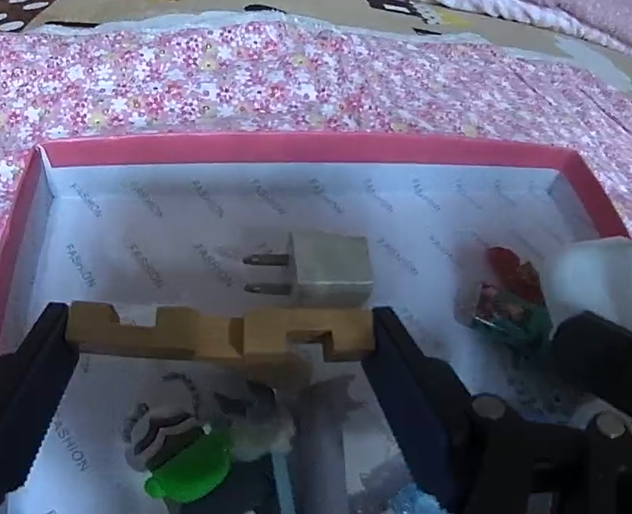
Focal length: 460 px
Input: Given pixel column 243, row 468 and pixel column 108, row 160, return the one farther from the camera.
Output: pixel column 108, row 160
Input: Estimate how far pixel column 126, row 295 lies from pixel column 116, row 402 in the physical scene.
Output: approx. 1.7 inches
Input: How far away does pixel column 116, row 402 sit from the point where this was shot?
Output: approx. 5.5 inches
Input: Could you figure out which of pixel column 126, row 295 and pixel column 134, row 337 is farther away?
Output: pixel column 126, row 295
Input: Depth reading at pixel column 181, row 454?
Output: approx. 4.7 inches
Input: Estimate the camera's range to pixel column 443, row 179.
Output: approx. 9.0 inches
Input: Length of the straight line joining pixel column 181, row 454 and pixel column 243, row 468?
Output: approx. 0.8 inches
